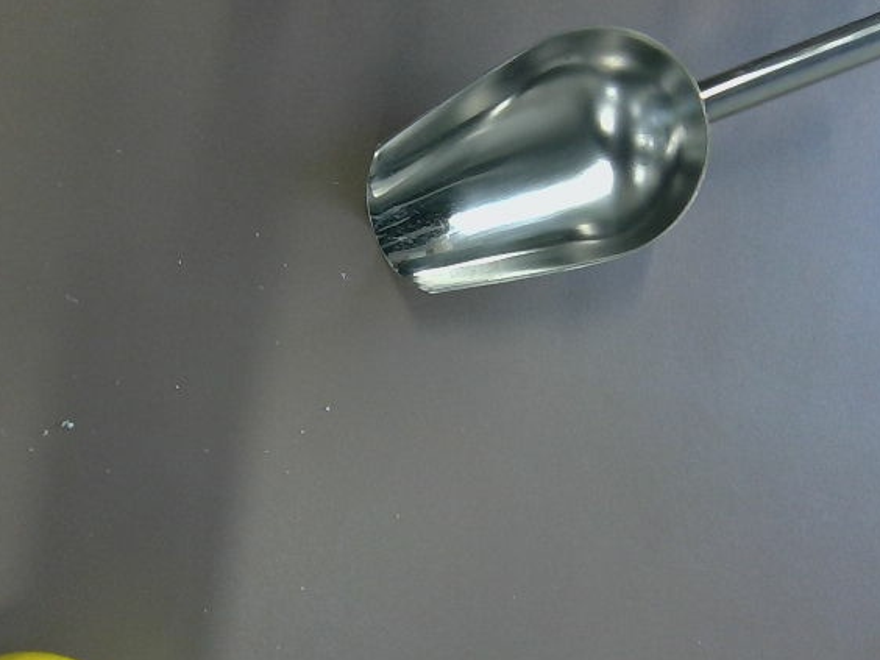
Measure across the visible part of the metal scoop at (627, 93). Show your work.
True span ≈ 8.5 cm
Edges: (596, 30), (685, 209)
Span in pixels = √((685 − 596)² + (209 − 30)²) = 200 px
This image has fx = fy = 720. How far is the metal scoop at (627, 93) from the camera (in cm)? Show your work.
Depth = focal length × true span / span in pixels = 720 × 8.5 / 200 = 30.6 cm
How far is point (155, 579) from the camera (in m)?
0.341
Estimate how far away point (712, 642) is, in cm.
36.2
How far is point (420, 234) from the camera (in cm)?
33.1
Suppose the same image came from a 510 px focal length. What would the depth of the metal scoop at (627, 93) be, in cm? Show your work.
Depth = focal length × true span / span in pixels = 510 × 8.5 / 200 = 21.7 cm
